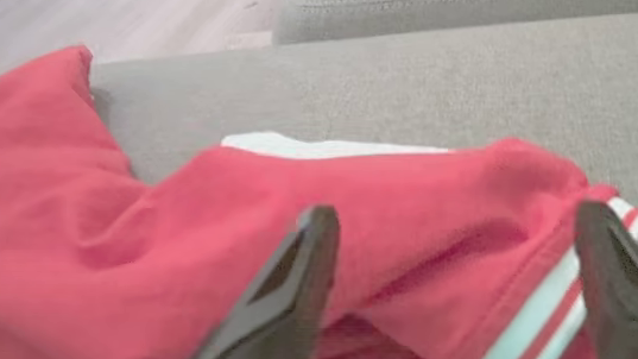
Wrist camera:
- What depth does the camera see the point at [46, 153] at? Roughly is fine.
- Maybe 11 in.
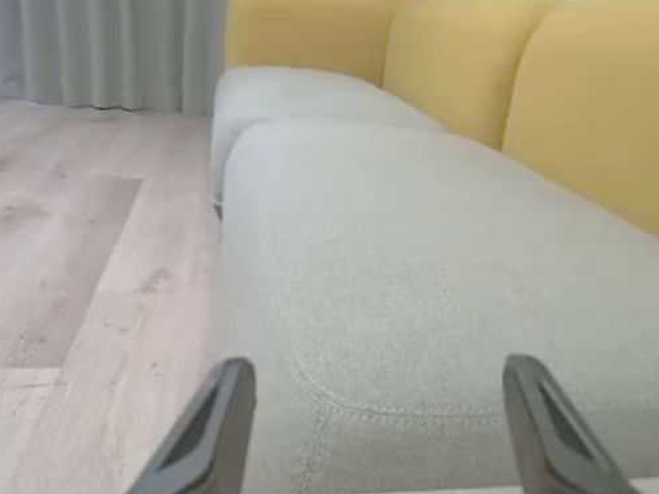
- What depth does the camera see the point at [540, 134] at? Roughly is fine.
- Maybe 52 in.
